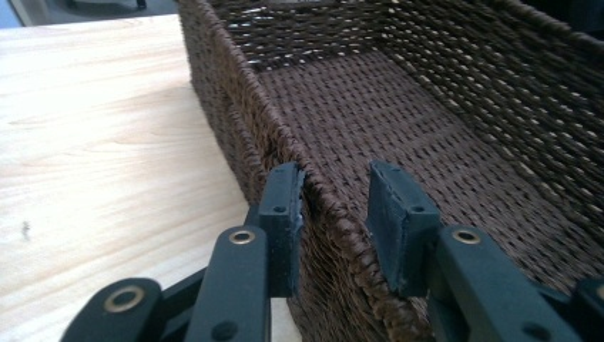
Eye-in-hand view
**Question:** Estimate the distance from the camera to the spot at (x=297, y=325).
A) 63 cm
B) 34 cm
C) 18 cm
**Answer:** C

**Question:** What's the z-distance of the spot at (x=573, y=208) from the camera?
A) 15 cm
B) 26 cm
**Answer:** B

**Question:** Find the distance between the spot at (x=128, y=70) and the spot at (x=69, y=211).
A) 18 cm
B) 30 cm
**Answer:** A

